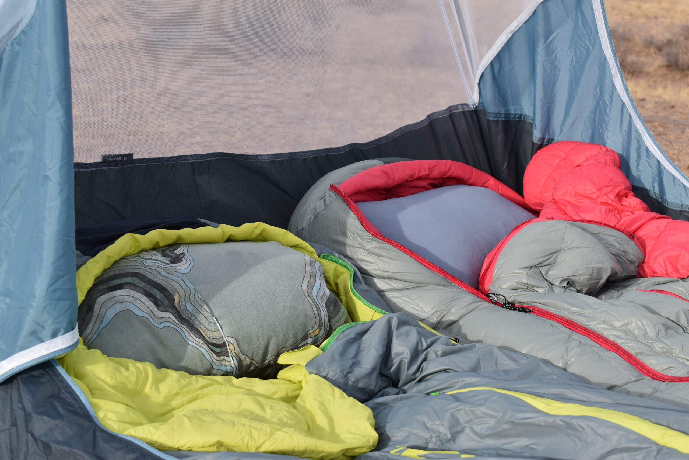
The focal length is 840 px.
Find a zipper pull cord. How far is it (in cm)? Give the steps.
Position in the image: (506, 303)
Edges: (486, 294), (530, 312)
Apparent span = √((530 - 486)² + (312 - 294)²) = 48 px
Real span ≈ 8.2 cm
Distance from the camera = focal length · real span / apparent span = 840 · 8.2 / 48 = 143.5 cm
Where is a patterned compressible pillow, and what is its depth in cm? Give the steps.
Position in the image: (211, 307)
Edges: (78, 314), (341, 303)
Apparent span = √((341 - 78)² + (314 - 303)²) = 263 px
Real span ≈ 38.2 cm
Distance from the camera = focal length · real span / apparent span = 840 · 38.2 / 263 = 122.0 cm
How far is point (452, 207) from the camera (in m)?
1.661
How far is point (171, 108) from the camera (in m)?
1.606
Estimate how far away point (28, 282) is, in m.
1.055
